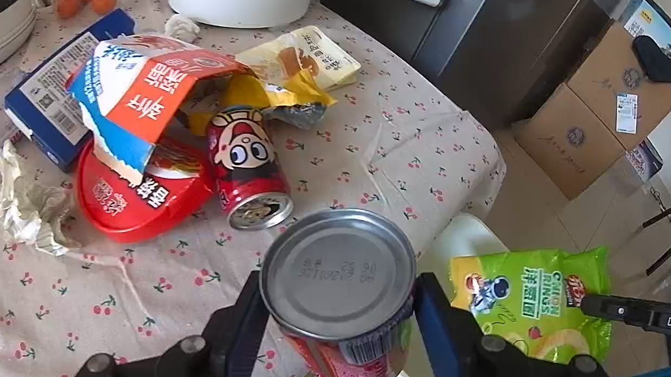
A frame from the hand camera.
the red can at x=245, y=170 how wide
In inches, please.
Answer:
Around 1.8in.
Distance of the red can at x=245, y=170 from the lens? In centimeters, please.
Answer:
Around 21.4cm.
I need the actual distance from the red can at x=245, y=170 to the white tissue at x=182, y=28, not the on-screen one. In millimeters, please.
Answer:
Around 247mm.
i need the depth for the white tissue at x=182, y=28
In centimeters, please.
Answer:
Around 32.5cm.
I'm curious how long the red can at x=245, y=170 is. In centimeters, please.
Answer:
Around 9.4cm.
